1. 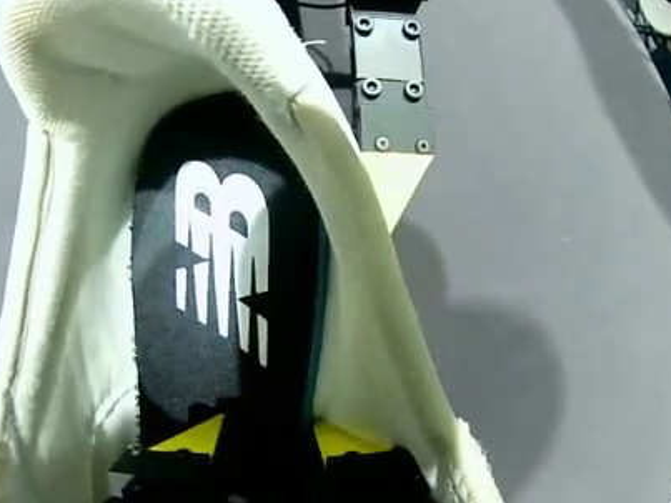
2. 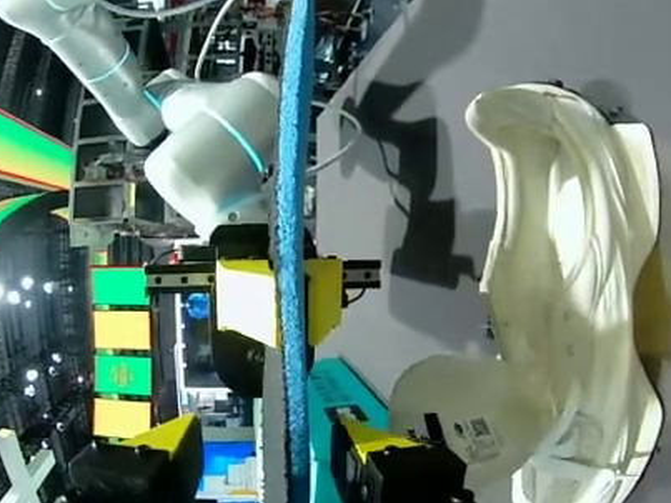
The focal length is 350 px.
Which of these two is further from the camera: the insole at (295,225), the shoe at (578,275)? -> The shoe.
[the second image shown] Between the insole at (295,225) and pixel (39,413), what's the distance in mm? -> About 7447 millimeters.
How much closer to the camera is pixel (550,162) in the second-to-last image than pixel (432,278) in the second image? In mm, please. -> 263 millimeters.
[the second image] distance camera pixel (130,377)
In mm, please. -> About 5871 millimeters.
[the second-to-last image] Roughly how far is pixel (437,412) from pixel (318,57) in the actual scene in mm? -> About 158 millimeters.
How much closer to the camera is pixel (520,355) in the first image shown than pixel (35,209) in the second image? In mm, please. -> 4141 millimeters.
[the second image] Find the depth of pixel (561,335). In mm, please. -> About 126 millimeters.
